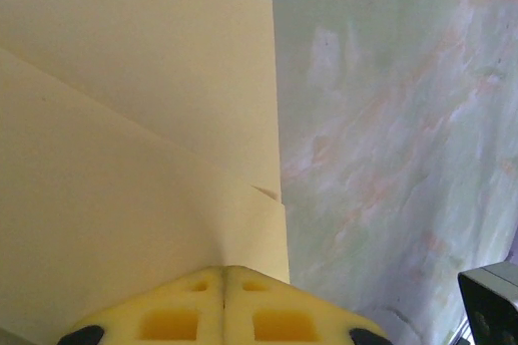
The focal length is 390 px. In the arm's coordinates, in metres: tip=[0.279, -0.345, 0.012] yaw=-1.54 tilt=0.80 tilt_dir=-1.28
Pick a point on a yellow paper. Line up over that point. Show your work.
Yellow paper: at (46, 210)
Going straight down, the gripper lands at: (224, 262)
Error right in the picture: about -0.038 m
Error up in the picture: about 0.029 m
Picture right, in the arm's axes = (cos(yaw), sin(yaw)) = (cos(-1.54), sin(-1.54)) = (0.031, -1.000)
Picture up, in the arm's axes = (-sin(yaw), cos(yaw)) = (1.000, 0.031)
Move = error right * picture right + error up * picture up = -0.038 * (0.031, -1.000) + 0.029 * (1.000, 0.031) = (0.028, 0.039) m
New position = tip + move = (0.279, -0.345) + (0.028, 0.039) = (0.307, -0.306) m
Distance to move = sqrt(0.028^2 + 0.039^2) = 0.048 m
Lined up before the move (within 0.02 m)? 0.048 >= 0.02, so no
